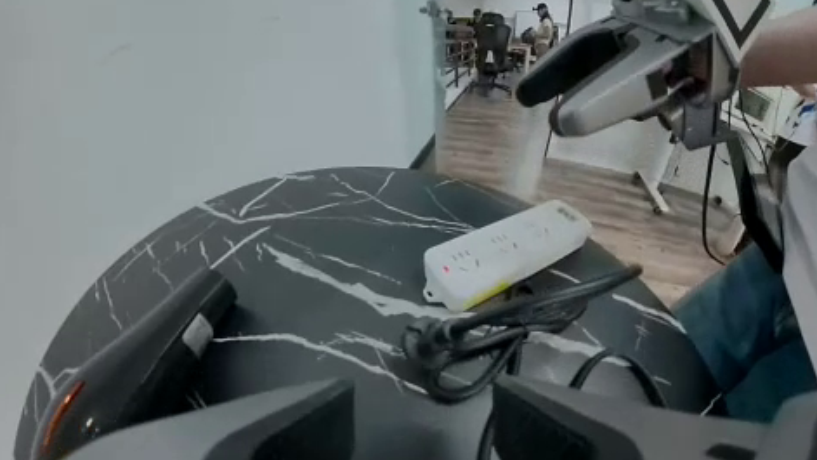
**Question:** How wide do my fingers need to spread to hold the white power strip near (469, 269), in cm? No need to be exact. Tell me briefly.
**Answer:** Looks like 6 centimetres.

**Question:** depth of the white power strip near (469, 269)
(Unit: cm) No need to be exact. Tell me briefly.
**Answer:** Around 21 centimetres.

